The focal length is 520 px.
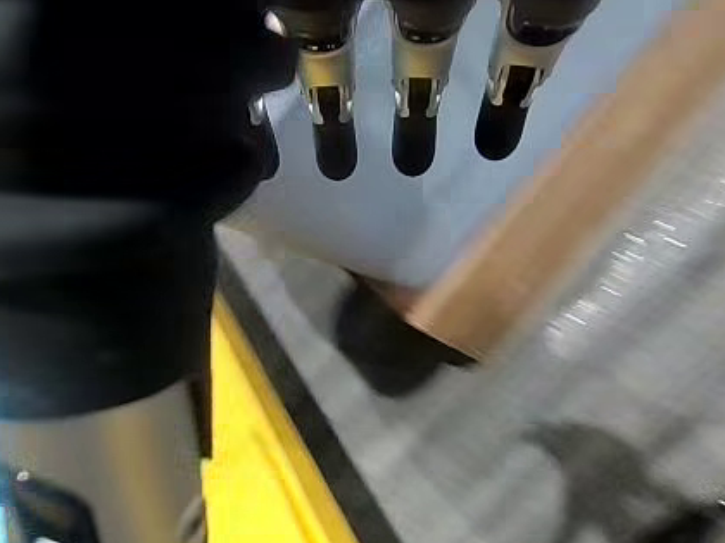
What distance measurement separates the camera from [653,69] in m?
0.463

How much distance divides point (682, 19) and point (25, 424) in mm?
560

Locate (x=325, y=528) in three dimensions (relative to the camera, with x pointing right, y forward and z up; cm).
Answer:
(-3.9, 55.6, -26.9)

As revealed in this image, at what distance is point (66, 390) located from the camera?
0.205 ft

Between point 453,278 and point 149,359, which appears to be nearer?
point 149,359

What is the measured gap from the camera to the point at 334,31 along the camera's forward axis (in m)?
0.101

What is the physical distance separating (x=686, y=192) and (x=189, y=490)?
603 millimetres

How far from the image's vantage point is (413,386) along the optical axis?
668 millimetres

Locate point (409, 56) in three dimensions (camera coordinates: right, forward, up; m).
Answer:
(0.012, 0.126, 0.054)

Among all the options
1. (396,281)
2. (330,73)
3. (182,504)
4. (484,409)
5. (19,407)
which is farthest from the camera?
(484,409)

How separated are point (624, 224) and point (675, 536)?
0.310 meters

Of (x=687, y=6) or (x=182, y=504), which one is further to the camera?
(x=687, y=6)

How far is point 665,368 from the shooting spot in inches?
19.95

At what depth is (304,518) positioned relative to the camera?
0.543 m

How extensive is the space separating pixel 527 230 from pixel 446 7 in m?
0.429

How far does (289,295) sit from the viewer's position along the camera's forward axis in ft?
2.861

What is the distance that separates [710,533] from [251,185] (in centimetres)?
54.1

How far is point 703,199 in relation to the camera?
0.532 m

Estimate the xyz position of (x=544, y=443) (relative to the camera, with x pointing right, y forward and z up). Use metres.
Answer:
(0.193, 0.551, -0.182)

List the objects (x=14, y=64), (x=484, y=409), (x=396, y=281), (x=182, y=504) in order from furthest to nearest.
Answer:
(x=484, y=409)
(x=396, y=281)
(x=182, y=504)
(x=14, y=64)

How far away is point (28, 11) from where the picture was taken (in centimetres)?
4.0

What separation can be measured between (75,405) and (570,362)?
0.566 meters

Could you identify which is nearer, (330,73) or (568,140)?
(330,73)
